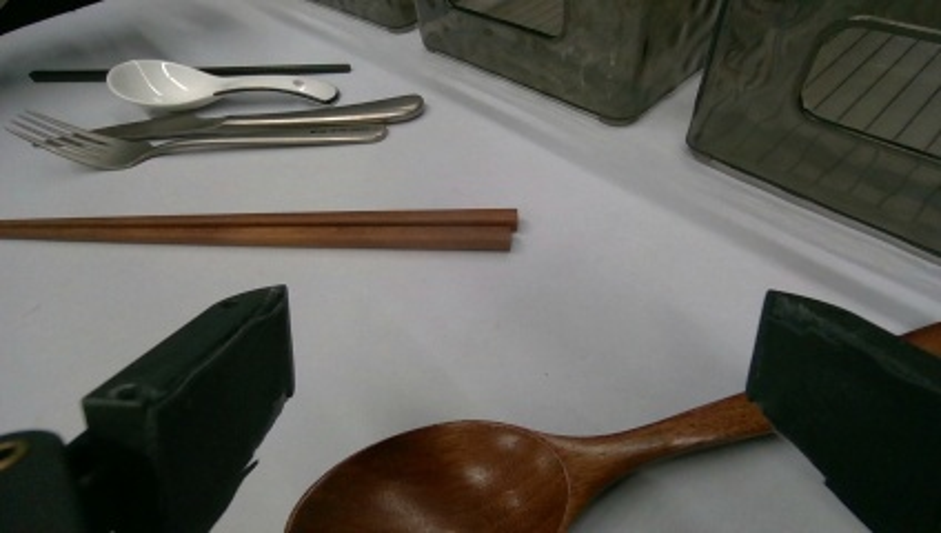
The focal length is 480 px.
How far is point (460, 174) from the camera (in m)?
0.21
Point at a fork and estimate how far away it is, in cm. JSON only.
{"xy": [105, 152], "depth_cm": 25.6}
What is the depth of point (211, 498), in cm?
6.5
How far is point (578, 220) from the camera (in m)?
0.18
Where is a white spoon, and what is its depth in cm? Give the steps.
Pixel: (165, 85)
Edges: (109, 85), (331, 85)
Size in the image = 331 - 109 = 222 px
Actual size: about 12.7 cm
Depth = focal length * actual size / size in the image = 480 * 12.7 / 222 = 27.5 cm
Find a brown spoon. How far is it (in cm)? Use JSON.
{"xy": [458, 476], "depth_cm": 11.7}
